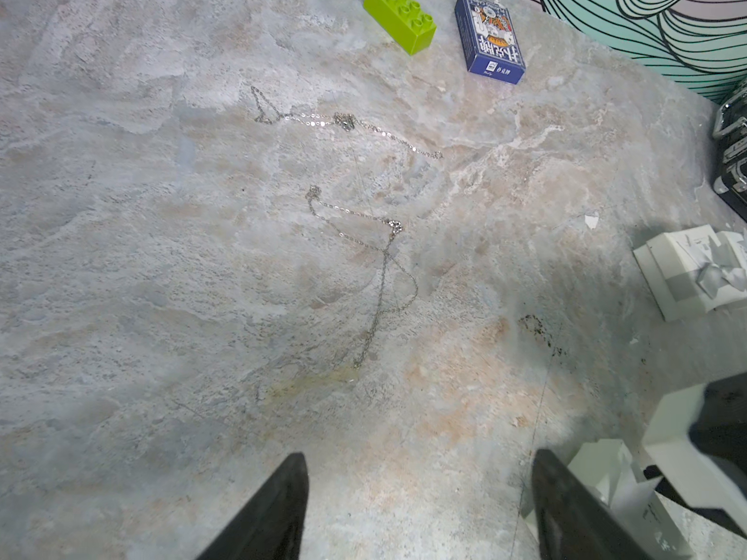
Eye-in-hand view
offset fingertips→the box at pixel 494,58, gripper frame, all three axes
Roughly is fine. Say it as you would aloud. Answer: Right seventy-five millimetres, up one hundred twenty-seven millimetres and forward three hundred nineteen millimetres.
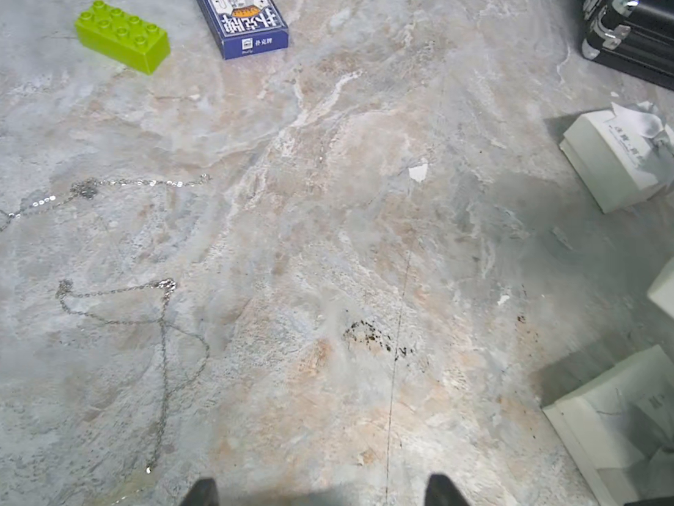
offset fingertips→the box at pixel 237,5, gripper frame, all three axes
Roughly is fine. Say it as you would aloud. Answer: Left seventy-three millimetres, up one hundred nine millimetres and forward three hundred fifty-one millimetres.
